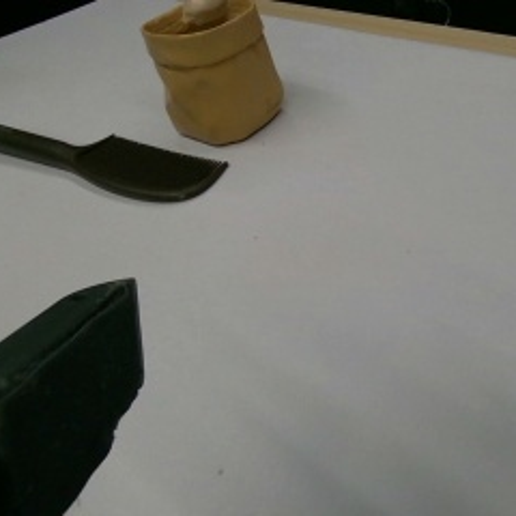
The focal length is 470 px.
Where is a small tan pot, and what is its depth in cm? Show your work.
Position in the image: (213, 61)
Edges: (165, 86), (270, 53)
Size in the image = sqrt((270 - 165)^2 + (86 - 53)^2) = 110 px
True size: about 7.4 cm
Distance = focal length * true size / size in the image = 470 * 7.4 / 110 = 31.6 cm
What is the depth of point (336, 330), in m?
0.209
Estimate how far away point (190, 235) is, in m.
0.266
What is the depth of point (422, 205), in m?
0.263
